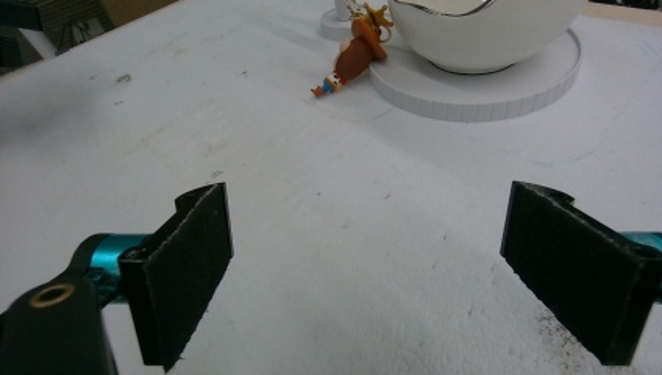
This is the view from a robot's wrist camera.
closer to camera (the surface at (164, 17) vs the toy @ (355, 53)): The toy @ (355, 53)
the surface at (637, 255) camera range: 6 cm
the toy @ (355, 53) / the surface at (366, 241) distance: 16 cm
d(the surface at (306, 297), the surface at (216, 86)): 25 cm
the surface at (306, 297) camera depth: 17 cm
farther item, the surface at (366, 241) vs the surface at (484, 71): The surface at (484, 71)
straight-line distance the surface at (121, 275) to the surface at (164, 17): 57 cm
